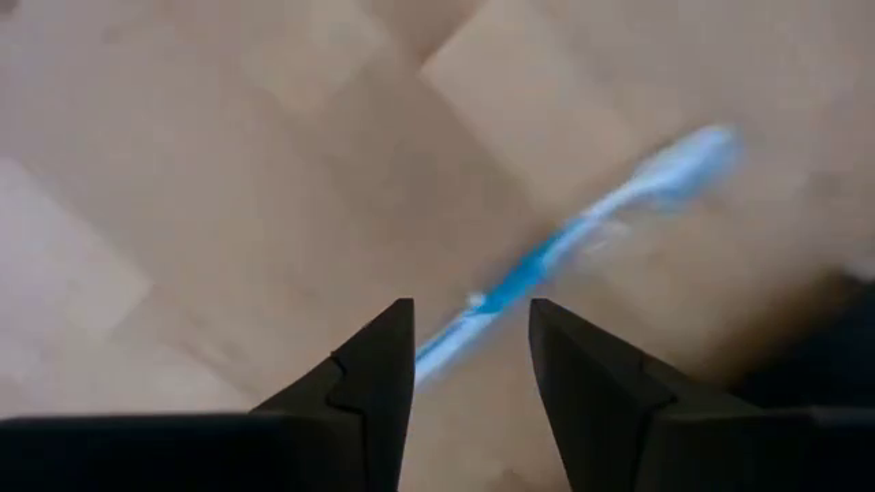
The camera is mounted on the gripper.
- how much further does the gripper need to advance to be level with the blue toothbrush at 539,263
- 2.5 inches.
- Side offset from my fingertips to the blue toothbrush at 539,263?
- 1.2 inches to the right.
